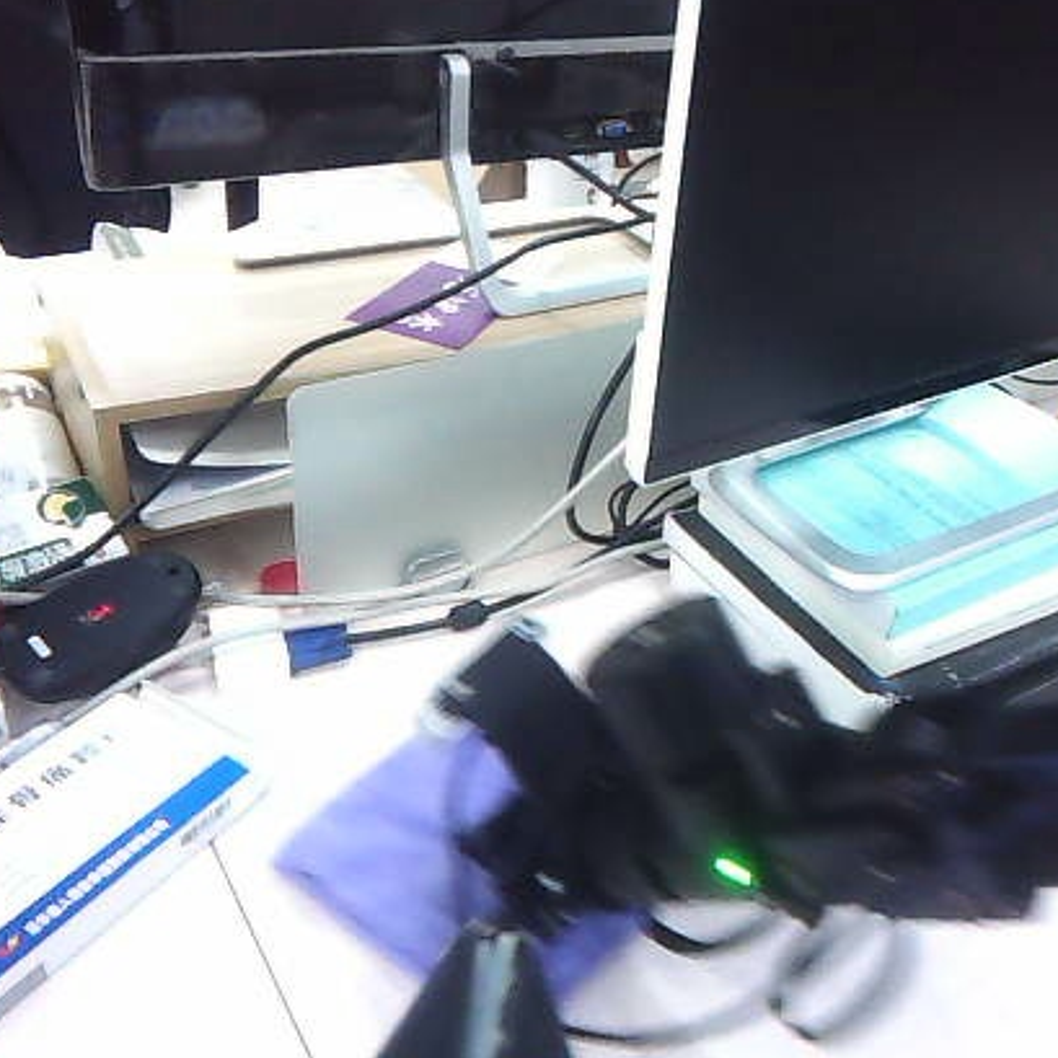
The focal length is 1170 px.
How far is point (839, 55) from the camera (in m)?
0.49
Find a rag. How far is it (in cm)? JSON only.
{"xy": [378, 854], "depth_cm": 57.7}
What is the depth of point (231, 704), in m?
0.66
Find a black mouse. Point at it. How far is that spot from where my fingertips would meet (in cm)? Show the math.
Where the fingertips would meet: at (492, 954), depth ≈ 9.5 cm
Black mouse: at (94, 622), depth ≈ 64.5 cm
Forward = object depth - fingertip depth = 64.5 - 9.5 = 55.0 cm
Right of the fingertips ≈ -27.1 cm
Down from the fingertips ≈ 3.8 cm
Straight-line distance = sqrt(forward^2 + right^2 + down^2) = sqrt(55.0^2 + (-27.1)^2 + 3.8^2) = 61.4 cm
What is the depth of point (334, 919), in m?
0.55
